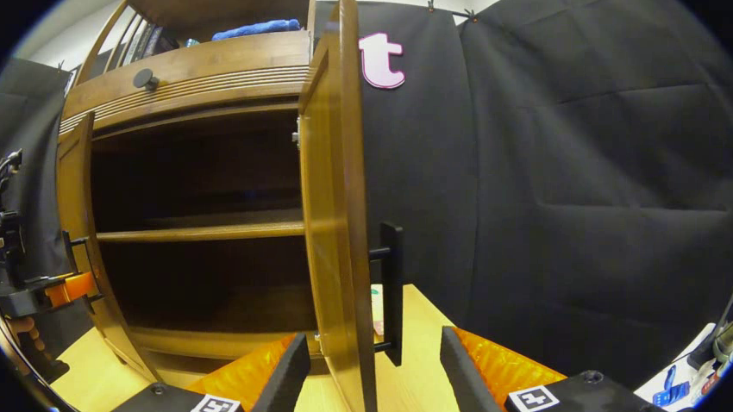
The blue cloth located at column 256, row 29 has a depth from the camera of 0.43 meters.
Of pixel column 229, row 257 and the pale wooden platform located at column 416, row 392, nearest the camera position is the pale wooden platform located at column 416, row 392.
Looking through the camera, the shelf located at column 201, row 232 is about 0.42 meters away.
